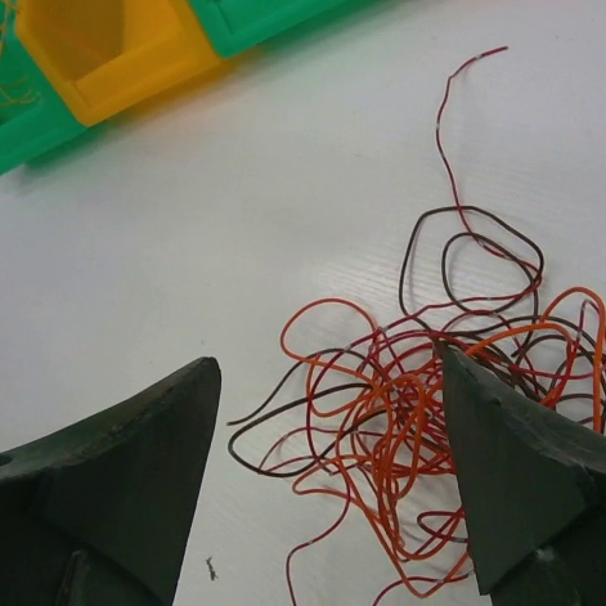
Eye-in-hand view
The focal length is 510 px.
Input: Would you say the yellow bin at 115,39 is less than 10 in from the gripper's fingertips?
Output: No
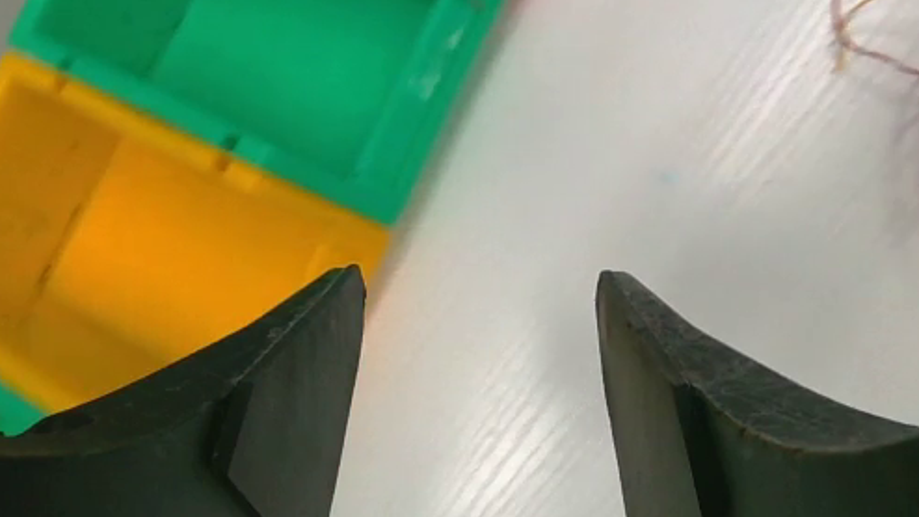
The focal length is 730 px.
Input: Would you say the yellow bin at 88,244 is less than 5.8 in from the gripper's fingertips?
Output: No
